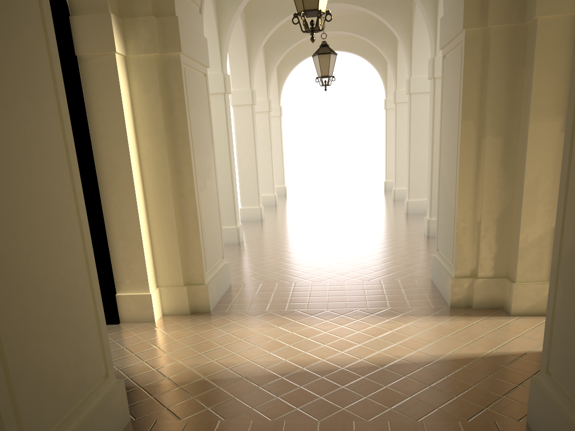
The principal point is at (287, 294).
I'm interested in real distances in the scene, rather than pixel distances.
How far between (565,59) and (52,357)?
6186 mm

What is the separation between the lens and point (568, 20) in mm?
5540

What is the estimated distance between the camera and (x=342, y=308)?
7236 millimetres

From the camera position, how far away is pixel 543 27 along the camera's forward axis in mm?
5585

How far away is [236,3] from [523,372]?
9961mm

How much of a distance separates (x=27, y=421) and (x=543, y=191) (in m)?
6.05

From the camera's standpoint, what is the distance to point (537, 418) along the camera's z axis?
3923 mm

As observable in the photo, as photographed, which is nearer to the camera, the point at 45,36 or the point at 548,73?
the point at 45,36

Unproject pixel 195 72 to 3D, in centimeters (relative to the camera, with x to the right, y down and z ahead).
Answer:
(-133, -320, 708)

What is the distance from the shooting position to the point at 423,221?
14.0 meters

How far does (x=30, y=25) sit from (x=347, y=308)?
16.8 ft

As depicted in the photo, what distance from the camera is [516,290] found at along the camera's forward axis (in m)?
6.46

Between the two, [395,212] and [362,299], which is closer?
[362,299]

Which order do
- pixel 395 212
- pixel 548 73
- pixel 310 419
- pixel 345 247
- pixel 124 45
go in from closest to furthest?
pixel 310 419 < pixel 548 73 < pixel 124 45 < pixel 345 247 < pixel 395 212

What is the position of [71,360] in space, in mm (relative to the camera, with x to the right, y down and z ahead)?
(-1616, 499, 3681)

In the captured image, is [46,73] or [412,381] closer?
[46,73]

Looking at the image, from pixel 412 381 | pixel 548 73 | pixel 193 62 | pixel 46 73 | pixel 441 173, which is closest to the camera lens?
pixel 46 73

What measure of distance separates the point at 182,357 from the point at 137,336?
1105 millimetres

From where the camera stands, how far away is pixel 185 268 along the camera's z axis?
23.9ft

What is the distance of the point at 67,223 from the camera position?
12.0 feet

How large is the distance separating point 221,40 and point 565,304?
10.2 meters

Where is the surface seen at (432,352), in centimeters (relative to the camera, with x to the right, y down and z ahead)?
(165, 67, 559)

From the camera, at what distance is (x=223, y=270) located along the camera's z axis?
27.1 feet
